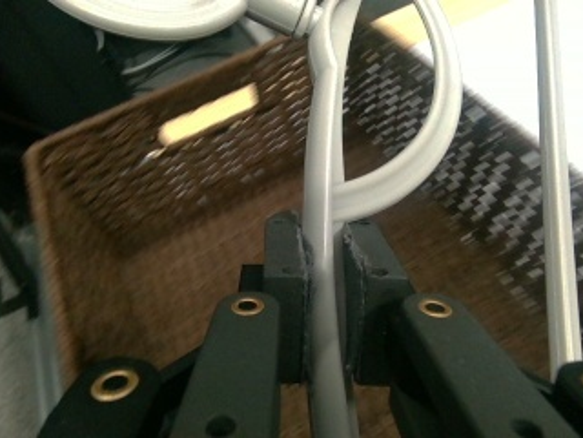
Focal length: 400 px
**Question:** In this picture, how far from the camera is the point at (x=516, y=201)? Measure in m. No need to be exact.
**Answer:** 0.25 metres, roughly.

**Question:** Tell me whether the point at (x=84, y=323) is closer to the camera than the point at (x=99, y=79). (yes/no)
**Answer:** yes

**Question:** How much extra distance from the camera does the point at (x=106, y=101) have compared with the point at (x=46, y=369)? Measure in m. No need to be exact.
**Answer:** It's 0.27 metres farther away.

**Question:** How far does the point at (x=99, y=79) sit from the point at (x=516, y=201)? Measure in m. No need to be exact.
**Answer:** Estimated: 1.29 metres.

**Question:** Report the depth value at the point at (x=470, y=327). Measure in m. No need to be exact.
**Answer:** The depth is 0.07 metres.

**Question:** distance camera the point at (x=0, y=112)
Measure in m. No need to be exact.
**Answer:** Approximately 1.08 metres.

